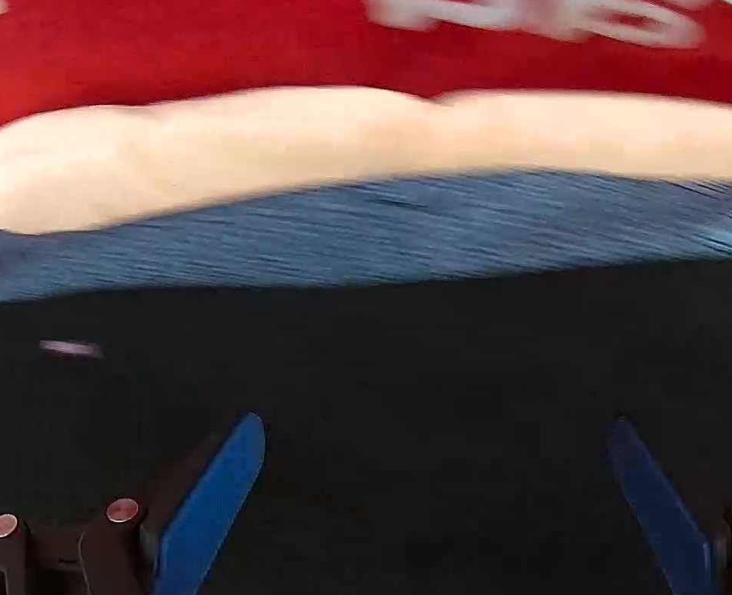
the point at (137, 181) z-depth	19.2cm
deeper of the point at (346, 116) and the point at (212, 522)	the point at (346, 116)
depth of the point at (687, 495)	6.7cm
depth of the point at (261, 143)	18.7cm
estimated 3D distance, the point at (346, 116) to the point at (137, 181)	9.9cm
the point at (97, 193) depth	19.5cm
